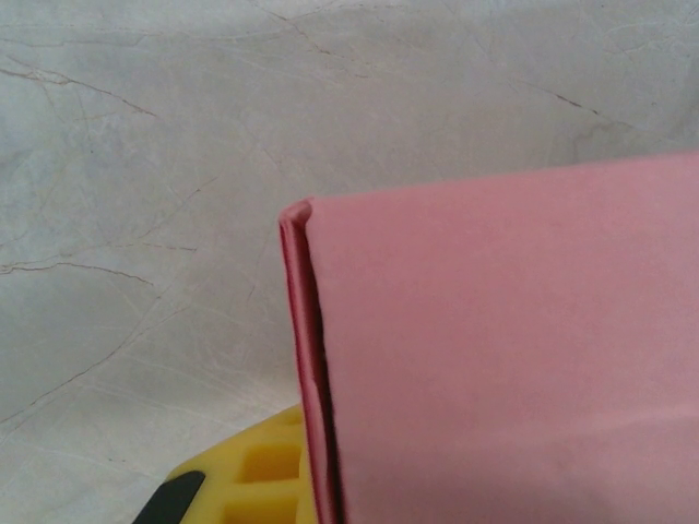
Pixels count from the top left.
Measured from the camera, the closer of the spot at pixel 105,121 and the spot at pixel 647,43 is the spot at pixel 105,121.
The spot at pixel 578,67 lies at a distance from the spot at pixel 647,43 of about 0.031 metres.
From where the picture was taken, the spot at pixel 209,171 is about 0.140 metres away.
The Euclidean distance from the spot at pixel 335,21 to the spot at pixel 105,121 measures 0.085 metres.
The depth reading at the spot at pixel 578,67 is 0.160 metres.
